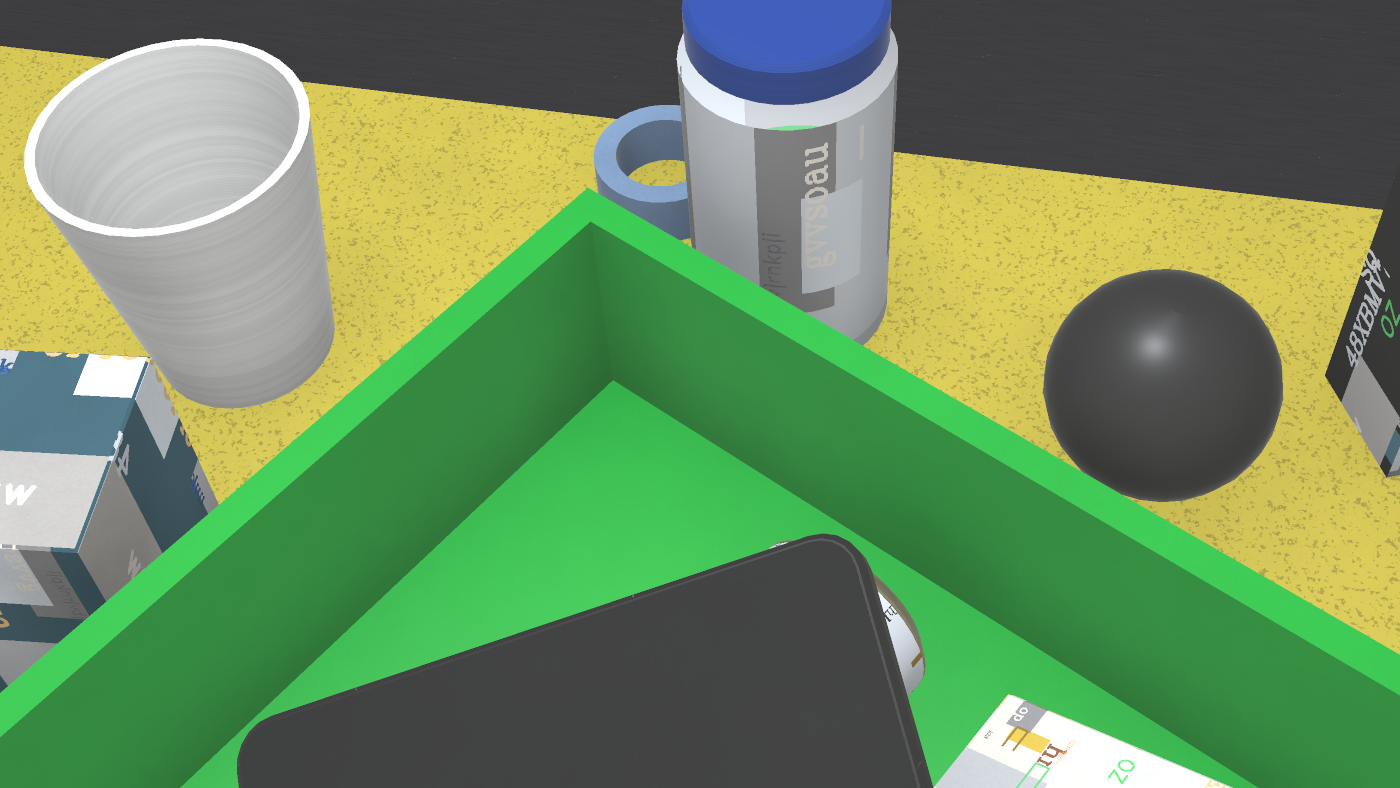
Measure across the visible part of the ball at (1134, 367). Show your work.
True size ≈ 6.4 cm
Edges: (1061, 326), (1266, 443)
Size in pixels = √((1266 - 1061)² + (443 - 326)²) = 236 px
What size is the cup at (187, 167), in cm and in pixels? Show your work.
True size ≈ 11.2 cm
Edges: (110, 59), (325, 358)
Size in pixels = √((325 - 110)² + (358 - 59)²) = 368 px
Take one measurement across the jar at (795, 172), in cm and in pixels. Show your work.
True size ≈ 5.9 cm
Edges: (686, 172), (892, 172)
Size in pixels = 892 - 686 = 206 px
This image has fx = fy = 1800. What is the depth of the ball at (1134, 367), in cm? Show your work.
Distance from the camera = focal length · true size / size in pixels = 1800 · 6.4 / 236 = 48.8 cm
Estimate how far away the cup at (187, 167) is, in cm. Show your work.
Distance from the camera = focal length · true size / size in pixels = 1800 · 11.2 / 368 = 54.8 cm
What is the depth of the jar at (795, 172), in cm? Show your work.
Distance from the camera = focal length · true size / size in pixels = 1800 · 5.9 / 206 = 51.6 cm
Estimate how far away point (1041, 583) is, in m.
0.476
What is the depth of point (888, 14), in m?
0.481
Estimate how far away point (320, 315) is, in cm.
56.6
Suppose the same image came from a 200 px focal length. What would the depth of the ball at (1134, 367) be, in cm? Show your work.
Distance from the camera = focal length · true size / size in pixels = 200 · 6.4 / 236 = 5.4 cm
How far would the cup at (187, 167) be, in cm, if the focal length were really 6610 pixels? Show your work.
Distance from the camera = focal length · true size / size in pixels = 6610 · 11.2 / 368 = 201.2 cm
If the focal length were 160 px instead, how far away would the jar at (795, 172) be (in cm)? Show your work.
Distance from the camera = focal length · true size / size in pixels = 160 · 5.9 / 206 = 4.6 cm
